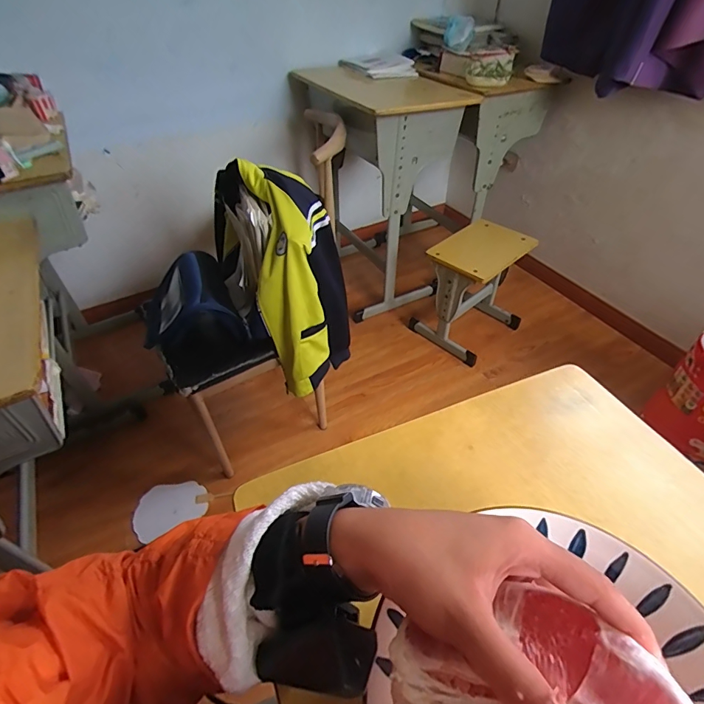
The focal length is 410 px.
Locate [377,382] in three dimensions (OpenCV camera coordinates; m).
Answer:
(0.090, 0.109, 1.459)

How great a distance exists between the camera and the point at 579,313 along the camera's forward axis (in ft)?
5.567

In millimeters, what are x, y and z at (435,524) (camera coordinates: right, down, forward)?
(42, 87, 208)

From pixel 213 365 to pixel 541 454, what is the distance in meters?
0.766

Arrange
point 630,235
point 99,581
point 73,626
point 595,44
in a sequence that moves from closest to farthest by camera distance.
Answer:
point 73,626
point 99,581
point 595,44
point 630,235

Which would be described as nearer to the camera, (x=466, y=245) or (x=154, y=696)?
(x=154, y=696)

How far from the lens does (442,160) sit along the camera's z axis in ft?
6.466

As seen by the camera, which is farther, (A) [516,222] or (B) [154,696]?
(A) [516,222]

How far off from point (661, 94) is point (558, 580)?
5.098 ft

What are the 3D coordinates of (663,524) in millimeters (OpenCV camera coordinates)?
(258, 142, 339)

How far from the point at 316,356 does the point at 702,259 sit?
1.296m

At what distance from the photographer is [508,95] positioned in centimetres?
131.6

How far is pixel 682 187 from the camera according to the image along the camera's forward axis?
130.3 cm

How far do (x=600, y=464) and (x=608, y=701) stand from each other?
249 millimetres

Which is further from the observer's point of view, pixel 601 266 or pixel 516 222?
pixel 516 222

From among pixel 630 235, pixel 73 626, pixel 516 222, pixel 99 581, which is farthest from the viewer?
pixel 516 222

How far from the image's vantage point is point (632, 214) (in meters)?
1.467

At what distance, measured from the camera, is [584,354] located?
152.9 centimetres

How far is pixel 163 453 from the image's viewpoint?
1.349 metres

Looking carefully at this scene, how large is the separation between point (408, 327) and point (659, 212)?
0.930 m

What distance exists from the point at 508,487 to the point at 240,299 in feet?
2.844

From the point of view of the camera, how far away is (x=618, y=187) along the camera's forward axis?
1.475 meters

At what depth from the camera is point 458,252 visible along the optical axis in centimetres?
136.6
